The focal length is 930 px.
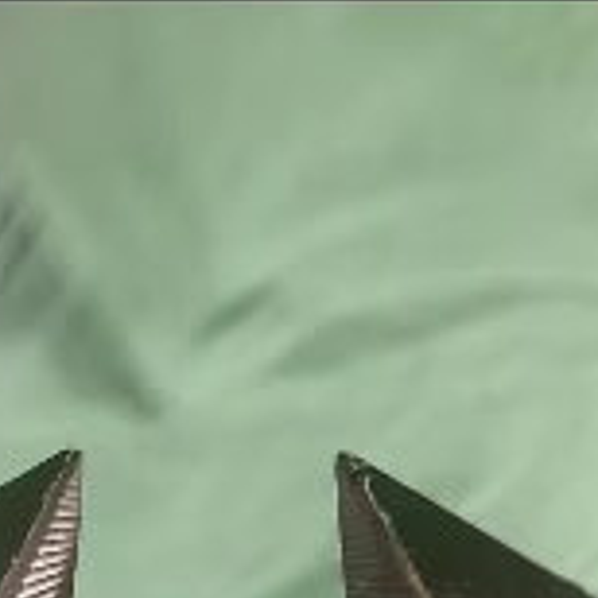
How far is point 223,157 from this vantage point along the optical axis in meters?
0.208

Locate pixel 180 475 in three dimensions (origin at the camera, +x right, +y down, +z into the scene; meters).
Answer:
(-0.034, 0.052, 0.269)

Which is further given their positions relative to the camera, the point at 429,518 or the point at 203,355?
the point at 203,355

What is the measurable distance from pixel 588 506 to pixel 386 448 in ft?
0.383

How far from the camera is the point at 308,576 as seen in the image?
327 millimetres

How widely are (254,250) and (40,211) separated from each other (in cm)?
5.4

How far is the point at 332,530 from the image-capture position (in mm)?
314

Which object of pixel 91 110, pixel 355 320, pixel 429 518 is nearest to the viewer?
pixel 429 518

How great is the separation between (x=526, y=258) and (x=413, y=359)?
0.043 metres

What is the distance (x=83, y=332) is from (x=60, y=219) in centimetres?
3.3

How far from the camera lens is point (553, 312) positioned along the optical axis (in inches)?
11.32

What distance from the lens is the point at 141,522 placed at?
0.902 ft

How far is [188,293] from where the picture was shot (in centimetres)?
22.7

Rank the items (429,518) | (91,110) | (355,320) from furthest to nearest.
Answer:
1. (355,320)
2. (91,110)
3. (429,518)

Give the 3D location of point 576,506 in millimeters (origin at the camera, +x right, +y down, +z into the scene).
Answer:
(107, 81, 368)

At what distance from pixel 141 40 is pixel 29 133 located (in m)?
0.029

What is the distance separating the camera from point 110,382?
0.235m

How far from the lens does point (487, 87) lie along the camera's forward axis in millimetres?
224

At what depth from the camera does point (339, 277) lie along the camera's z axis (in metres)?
0.244

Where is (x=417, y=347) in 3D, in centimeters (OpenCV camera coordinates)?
(3.4, 1.4, 27.4)

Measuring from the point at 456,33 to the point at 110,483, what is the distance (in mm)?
149

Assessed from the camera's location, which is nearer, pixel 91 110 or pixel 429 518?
pixel 429 518
